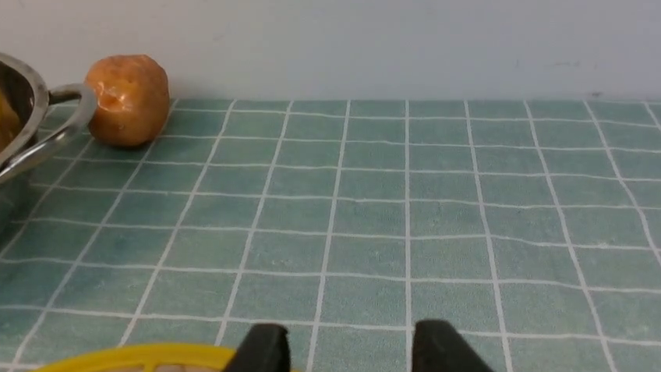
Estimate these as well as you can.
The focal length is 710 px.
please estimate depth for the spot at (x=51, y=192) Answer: 486 millimeters
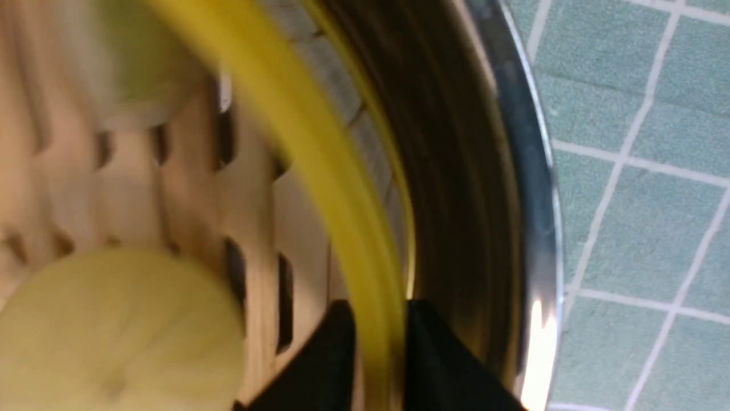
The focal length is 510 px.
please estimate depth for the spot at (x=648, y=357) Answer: 183 millimeters
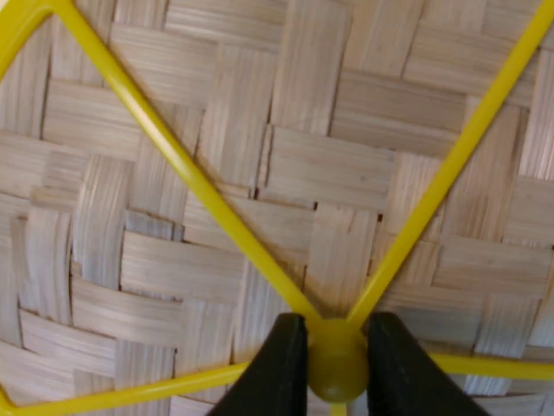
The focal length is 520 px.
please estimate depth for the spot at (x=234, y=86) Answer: 117 millimeters
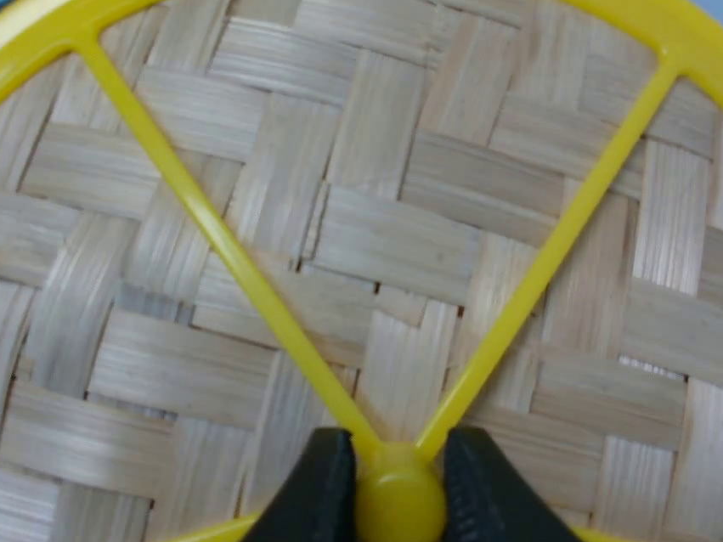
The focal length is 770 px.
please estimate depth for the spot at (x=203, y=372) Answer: 115 millimeters
